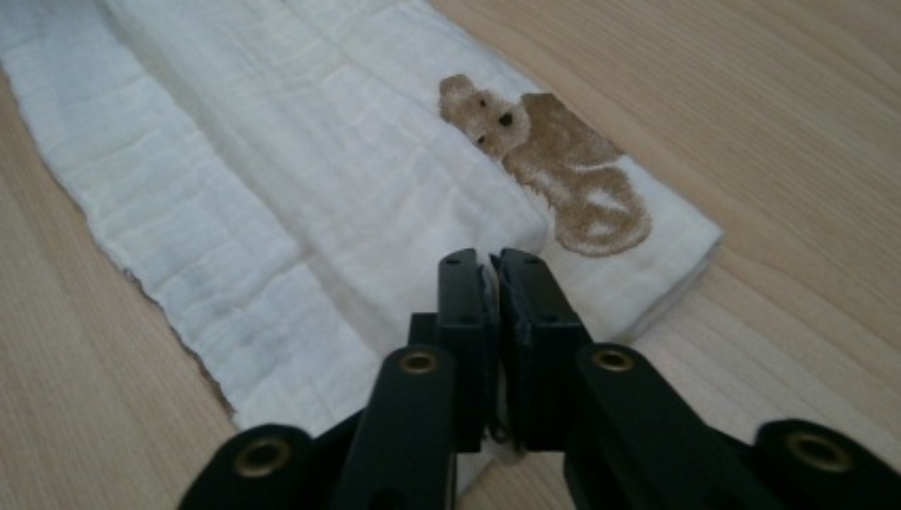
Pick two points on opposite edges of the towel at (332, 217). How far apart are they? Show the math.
Physical size ≈ 18.6 cm
Edges: (88, 217), (704, 217)
Apparent size = 704 − 88 = 616 px
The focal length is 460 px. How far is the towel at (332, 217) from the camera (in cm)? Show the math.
Distance = focal length × physical size ÷ apparent size = 460 × 18.6 ÷ 616 = 13.9 cm
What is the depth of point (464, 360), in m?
0.074
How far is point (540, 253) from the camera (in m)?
0.119
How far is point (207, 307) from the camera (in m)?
0.130
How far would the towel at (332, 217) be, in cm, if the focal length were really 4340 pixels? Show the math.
Distance = focal length × physical size ÷ apparent size = 4340 × 18.6 ÷ 616 = 131.0 cm
